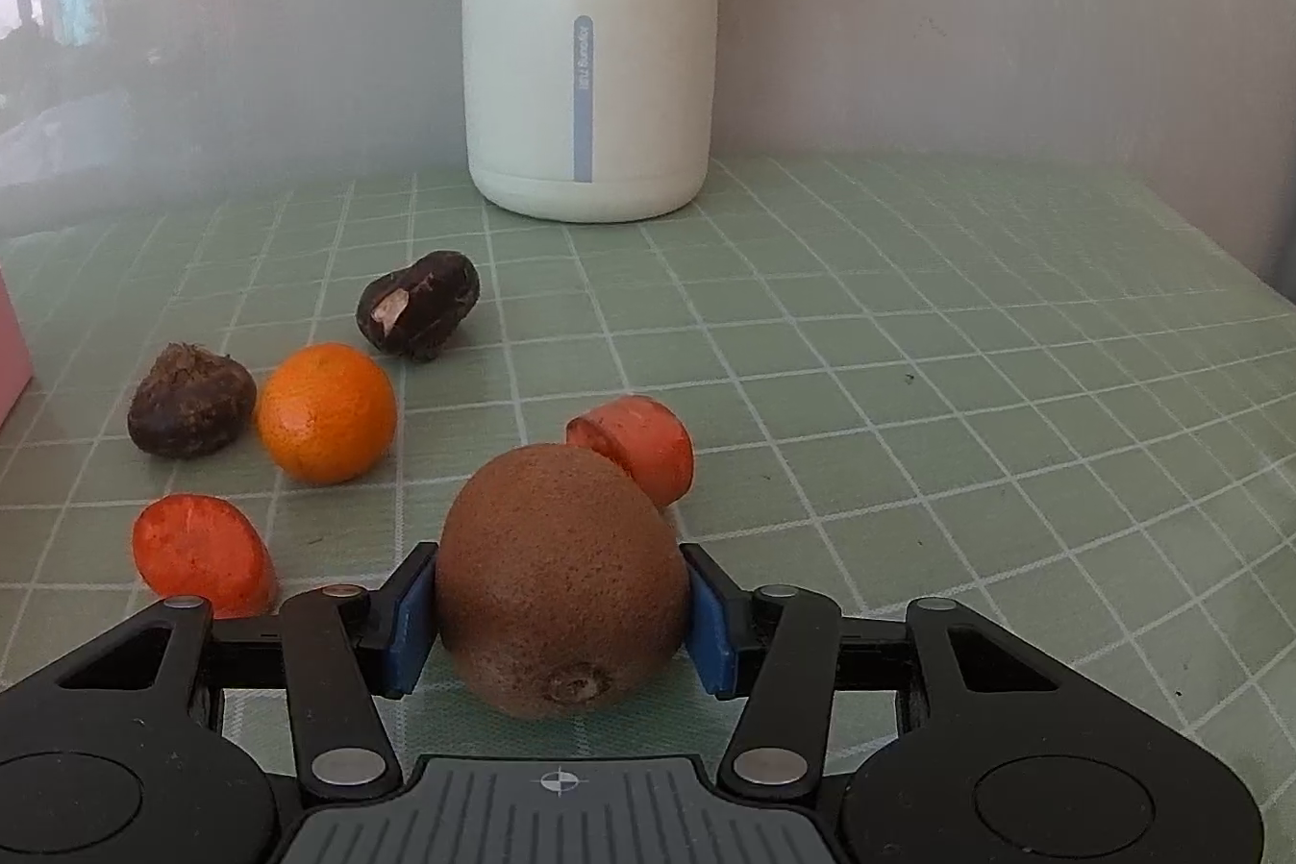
1. Width of the kiwi at (562, 579) greater than 3 inches?
a: Yes
b: No
b: No
2. How far away from the viewer does the dark wrinkled fruit at (194, 401) sit?
a: 7 inches
b: 4 inches
a: 7 inches
3. is the small orange fruit at (328, 405) over 2 inches wide
a: No
b: Yes
a: No
4. Depth to the kiwi at (562, 579), please.
a: 2 inches
b: 4 inches
c: 1 inch
b: 4 inches
